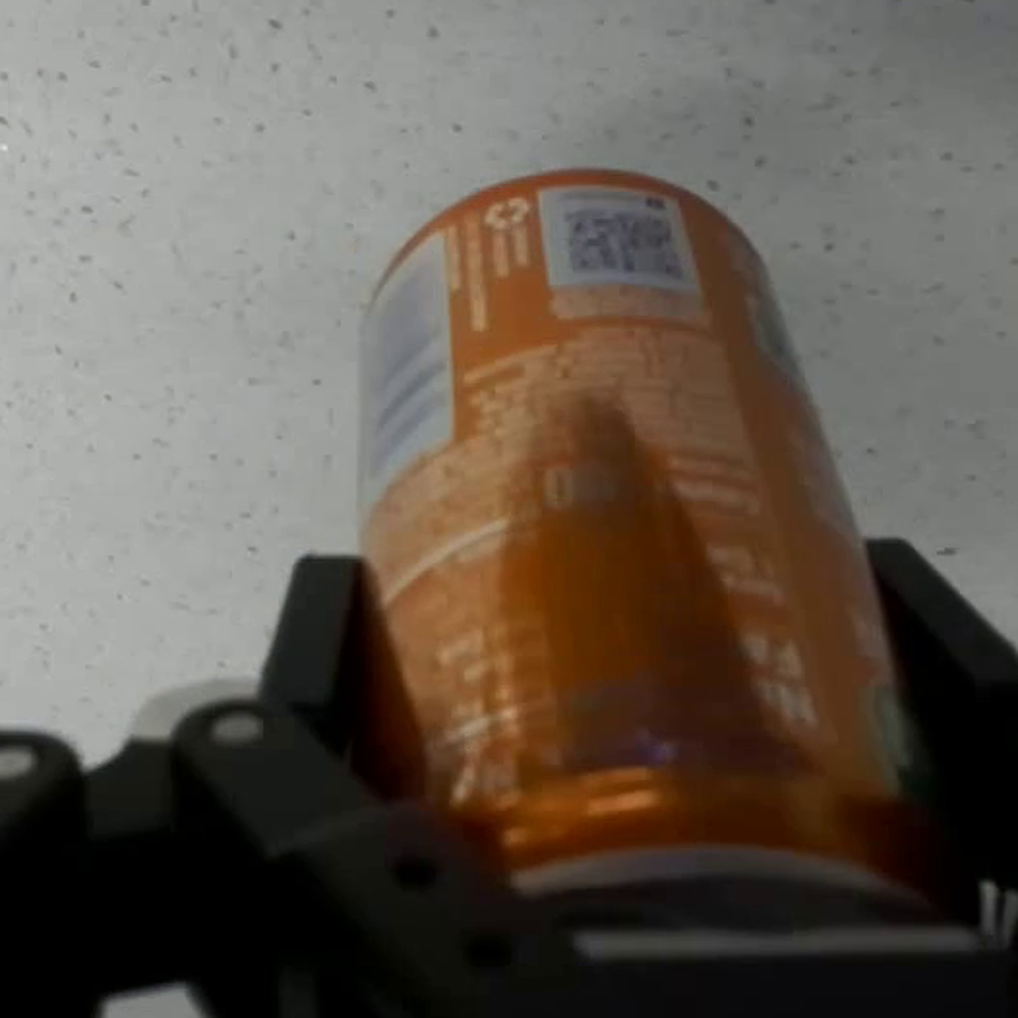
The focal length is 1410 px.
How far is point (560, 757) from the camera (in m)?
0.12
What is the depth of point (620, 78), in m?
0.35
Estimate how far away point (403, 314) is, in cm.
17.7
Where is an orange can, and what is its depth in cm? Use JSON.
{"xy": [639, 711], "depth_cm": 12.3}
